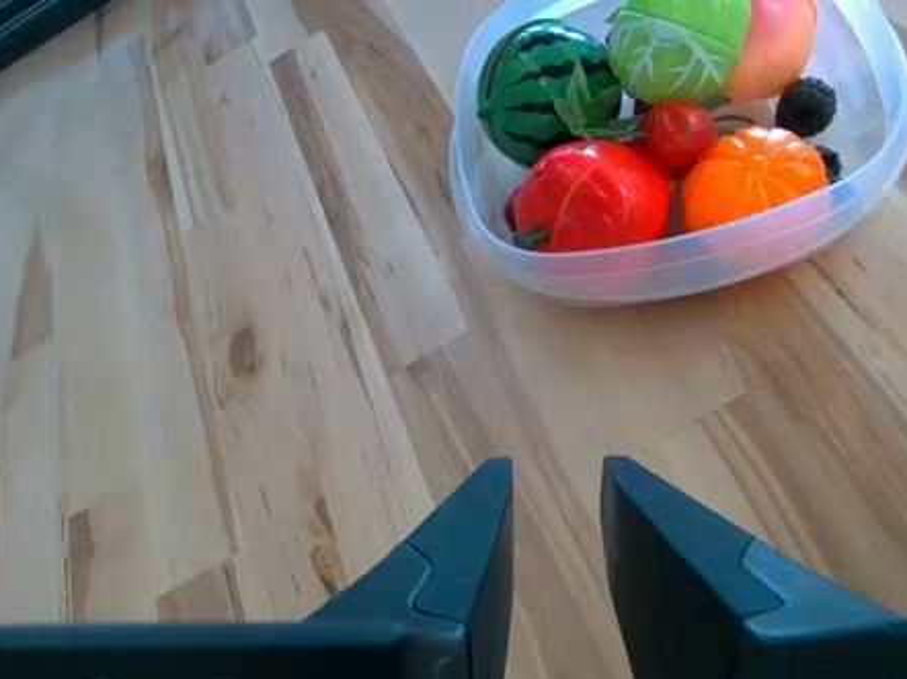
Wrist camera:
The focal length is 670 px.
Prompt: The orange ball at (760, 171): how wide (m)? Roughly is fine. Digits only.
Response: 0.03

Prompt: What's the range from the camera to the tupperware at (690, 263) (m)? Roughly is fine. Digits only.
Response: 0.25

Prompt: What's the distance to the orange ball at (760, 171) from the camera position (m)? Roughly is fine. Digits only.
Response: 0.25

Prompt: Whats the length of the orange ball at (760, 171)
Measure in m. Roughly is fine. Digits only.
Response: 0.05

